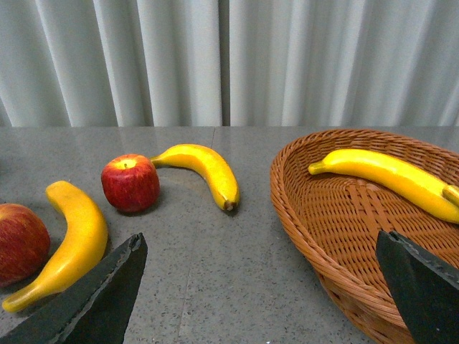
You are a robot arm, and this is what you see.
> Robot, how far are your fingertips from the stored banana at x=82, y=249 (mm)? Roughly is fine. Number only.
223
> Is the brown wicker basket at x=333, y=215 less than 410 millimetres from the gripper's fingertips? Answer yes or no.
yes
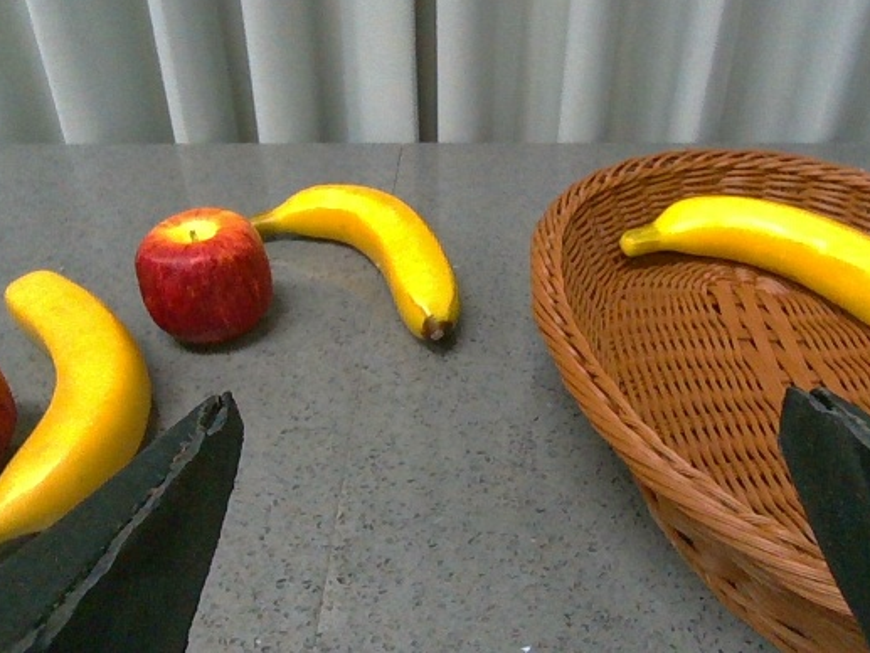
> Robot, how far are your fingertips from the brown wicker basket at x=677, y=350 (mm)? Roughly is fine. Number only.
267
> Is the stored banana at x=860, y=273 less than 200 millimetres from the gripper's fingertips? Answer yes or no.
no
